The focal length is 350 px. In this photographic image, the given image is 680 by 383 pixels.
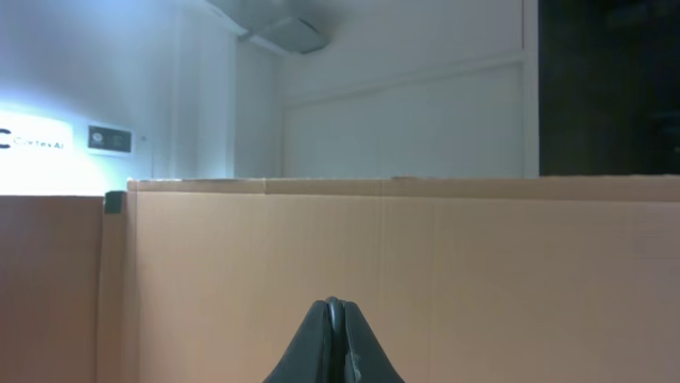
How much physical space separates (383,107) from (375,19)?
52.9 centimetres

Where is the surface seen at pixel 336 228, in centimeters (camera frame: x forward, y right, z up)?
(64.0, 0.0, -6.9)

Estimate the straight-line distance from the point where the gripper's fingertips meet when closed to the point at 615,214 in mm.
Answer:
470

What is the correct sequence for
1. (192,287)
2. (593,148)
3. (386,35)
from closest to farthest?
(192,287) → (593,148) → (386,35)

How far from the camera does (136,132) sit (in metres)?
2.15

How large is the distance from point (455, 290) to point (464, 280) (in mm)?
23

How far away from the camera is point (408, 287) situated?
0.57 meters

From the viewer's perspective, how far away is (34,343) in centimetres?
79.7

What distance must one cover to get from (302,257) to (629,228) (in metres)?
0.51

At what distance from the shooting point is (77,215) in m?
0.89

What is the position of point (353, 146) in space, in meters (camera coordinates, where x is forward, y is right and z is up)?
(2.123, 0.103, 0.273)

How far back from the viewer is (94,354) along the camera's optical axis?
2.945 ft

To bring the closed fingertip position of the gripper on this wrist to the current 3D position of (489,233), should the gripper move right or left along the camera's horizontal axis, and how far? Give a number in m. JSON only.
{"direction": "right", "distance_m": 0.227}

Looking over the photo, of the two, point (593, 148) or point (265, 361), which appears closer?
point (265, 361)

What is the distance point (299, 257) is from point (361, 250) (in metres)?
0.14

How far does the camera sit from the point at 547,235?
0.47m

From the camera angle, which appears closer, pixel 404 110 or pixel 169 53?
pixel 404 110

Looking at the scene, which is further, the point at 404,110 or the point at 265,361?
the point at 404,110

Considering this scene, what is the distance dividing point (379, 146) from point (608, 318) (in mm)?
1638

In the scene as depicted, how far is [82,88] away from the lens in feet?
6.43

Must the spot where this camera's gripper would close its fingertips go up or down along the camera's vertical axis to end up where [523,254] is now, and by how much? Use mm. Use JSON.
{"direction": "down", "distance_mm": 56}

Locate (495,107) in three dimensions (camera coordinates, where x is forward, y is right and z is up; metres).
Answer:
(1.669, 0.775, 0.403)

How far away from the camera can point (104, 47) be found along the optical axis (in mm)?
2015

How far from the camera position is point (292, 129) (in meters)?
2.40

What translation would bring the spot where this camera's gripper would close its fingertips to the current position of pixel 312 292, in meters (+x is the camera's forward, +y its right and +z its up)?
(0.572, -0.045, -0.161)

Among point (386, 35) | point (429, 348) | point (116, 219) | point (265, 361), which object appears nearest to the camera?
point (429, 348)

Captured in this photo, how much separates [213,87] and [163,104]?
345 millimetres
